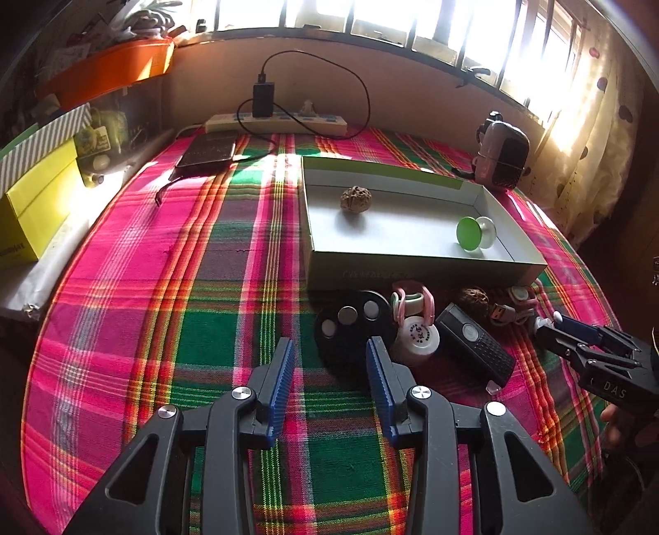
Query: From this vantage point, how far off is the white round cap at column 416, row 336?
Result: 137mm.
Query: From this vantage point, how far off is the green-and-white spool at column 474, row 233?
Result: 214mm.
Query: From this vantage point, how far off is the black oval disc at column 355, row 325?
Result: 137mm.
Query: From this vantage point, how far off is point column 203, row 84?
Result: 366mm.
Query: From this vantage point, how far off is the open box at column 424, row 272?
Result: 168mm.
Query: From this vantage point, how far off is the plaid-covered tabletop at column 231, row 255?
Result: 183mm.
